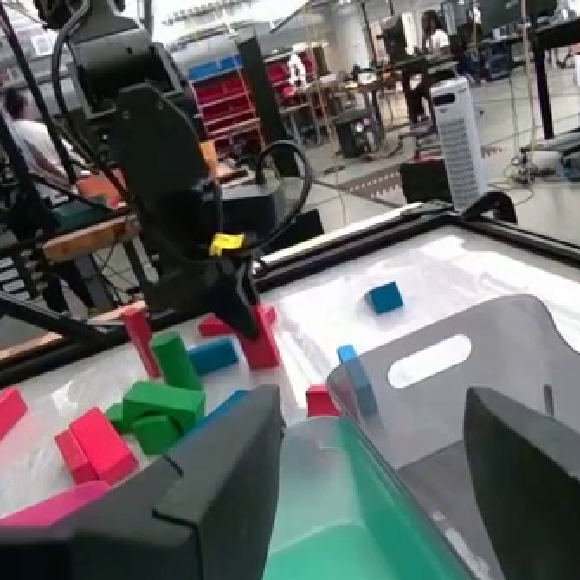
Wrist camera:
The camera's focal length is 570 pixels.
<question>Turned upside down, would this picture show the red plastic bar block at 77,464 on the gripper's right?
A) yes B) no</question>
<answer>A</answer>
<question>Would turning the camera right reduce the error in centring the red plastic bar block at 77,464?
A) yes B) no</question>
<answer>B</answer>
